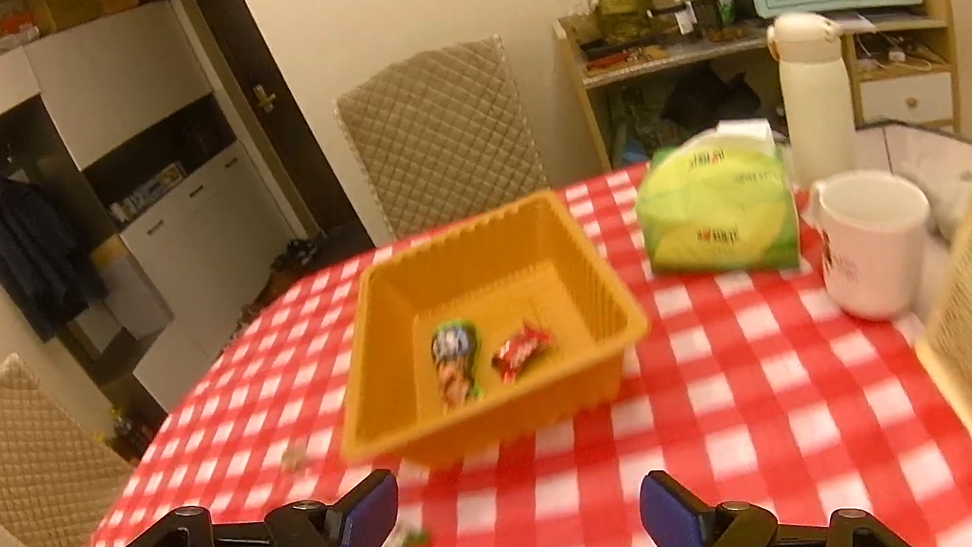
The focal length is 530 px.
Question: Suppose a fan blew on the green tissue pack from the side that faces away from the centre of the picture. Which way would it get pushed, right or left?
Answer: Left.

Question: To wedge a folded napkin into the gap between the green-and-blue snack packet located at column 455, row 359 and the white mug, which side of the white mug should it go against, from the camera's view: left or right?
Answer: Left.

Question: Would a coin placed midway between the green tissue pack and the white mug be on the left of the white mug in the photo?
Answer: Yes.

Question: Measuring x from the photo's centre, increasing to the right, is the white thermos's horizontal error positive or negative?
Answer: Positive.

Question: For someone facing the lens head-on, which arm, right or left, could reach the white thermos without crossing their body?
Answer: Left.

